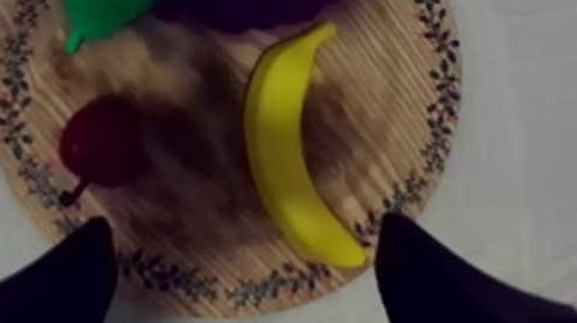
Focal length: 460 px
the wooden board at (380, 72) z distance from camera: 290 mm.
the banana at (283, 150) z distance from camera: 251 mm.
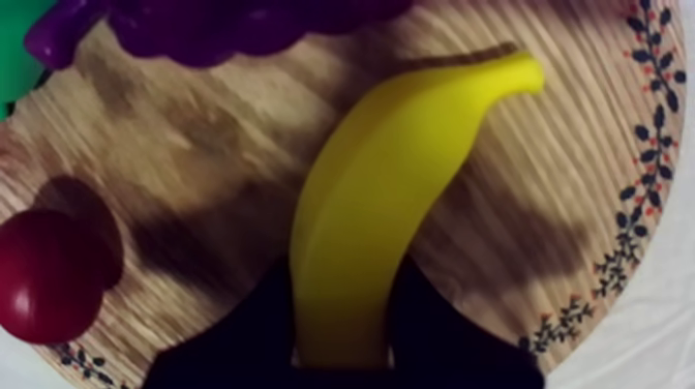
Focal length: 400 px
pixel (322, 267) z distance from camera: 97 mm.
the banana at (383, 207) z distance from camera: 94 mm.
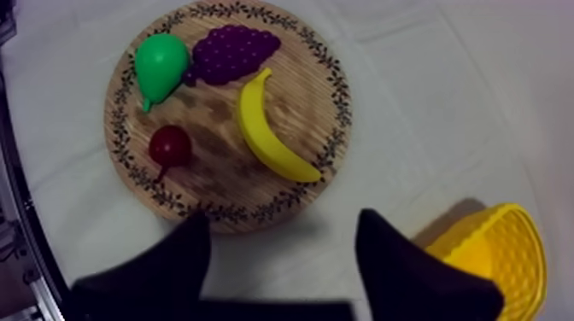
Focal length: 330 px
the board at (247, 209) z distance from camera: 365 mm.
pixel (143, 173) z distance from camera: 347 mm.
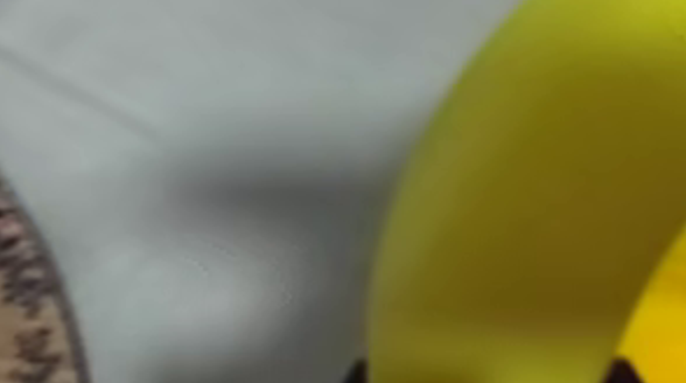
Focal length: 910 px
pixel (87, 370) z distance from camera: 344 mm.
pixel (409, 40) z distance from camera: 382 mm.
